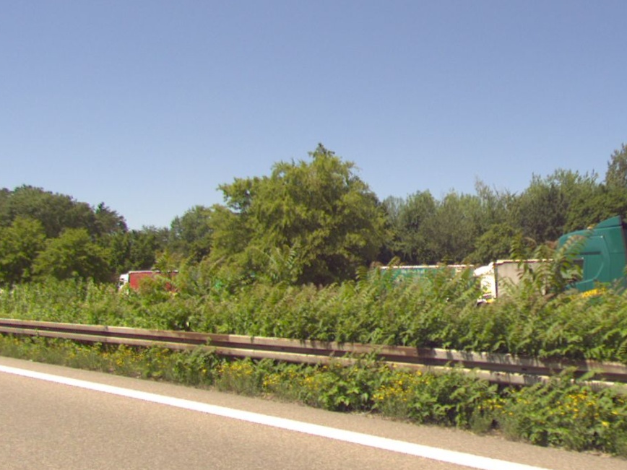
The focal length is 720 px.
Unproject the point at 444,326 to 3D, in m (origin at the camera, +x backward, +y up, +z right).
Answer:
(-8.07, -1.01, 1.50)

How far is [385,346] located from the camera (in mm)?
8865

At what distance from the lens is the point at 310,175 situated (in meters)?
47.1

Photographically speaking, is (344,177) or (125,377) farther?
(344,177)

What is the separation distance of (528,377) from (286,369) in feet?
12.2

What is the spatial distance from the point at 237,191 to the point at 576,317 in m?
47.3

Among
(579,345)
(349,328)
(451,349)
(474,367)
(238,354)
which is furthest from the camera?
(238,354)

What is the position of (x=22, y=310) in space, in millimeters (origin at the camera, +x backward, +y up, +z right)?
(-17628, -1705, -6566)

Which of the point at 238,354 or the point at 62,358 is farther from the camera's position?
the point at 62,358

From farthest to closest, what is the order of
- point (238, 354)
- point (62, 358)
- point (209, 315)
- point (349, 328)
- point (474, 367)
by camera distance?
point (62, 358), point (209, 315), point (238, 354), point (349, 328), point (474, 367)

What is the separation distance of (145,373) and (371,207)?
36.9 m

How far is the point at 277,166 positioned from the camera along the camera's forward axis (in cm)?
4792

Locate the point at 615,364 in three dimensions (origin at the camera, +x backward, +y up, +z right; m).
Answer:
(-6.29, -1.16, 2.78)

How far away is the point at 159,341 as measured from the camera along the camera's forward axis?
41.5 ft

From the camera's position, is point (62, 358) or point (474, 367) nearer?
point (474, 367)

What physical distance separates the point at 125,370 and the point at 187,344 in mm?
1288

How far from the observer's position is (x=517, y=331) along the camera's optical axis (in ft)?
23.7

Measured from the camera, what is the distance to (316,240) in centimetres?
4450

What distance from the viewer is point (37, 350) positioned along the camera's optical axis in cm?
1604

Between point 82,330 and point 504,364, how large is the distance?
9708 mm

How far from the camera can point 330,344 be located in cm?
921

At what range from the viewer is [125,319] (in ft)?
44.6

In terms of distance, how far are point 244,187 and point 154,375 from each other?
41.2 metres
